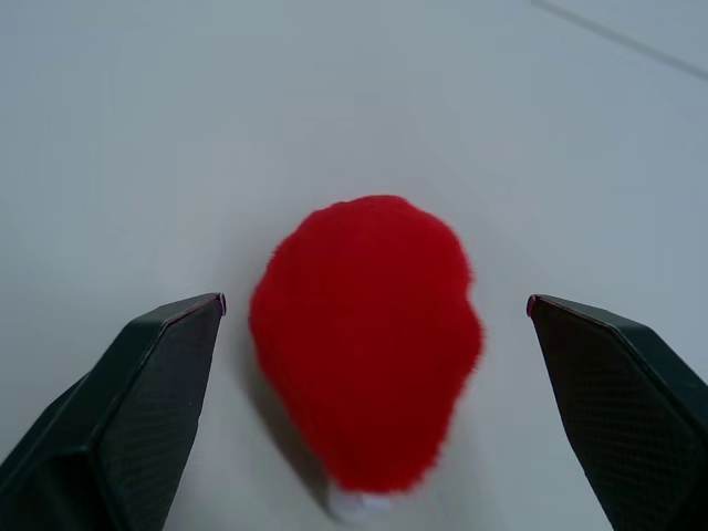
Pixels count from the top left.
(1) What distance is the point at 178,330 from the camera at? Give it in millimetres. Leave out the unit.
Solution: 76
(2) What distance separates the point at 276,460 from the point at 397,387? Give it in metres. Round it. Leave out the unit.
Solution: 0.04
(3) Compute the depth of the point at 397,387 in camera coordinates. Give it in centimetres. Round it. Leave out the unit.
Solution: 10
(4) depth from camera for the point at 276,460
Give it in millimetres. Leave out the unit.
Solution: 113
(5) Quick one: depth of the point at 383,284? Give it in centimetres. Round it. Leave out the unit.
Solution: 11
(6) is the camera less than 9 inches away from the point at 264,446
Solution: yes
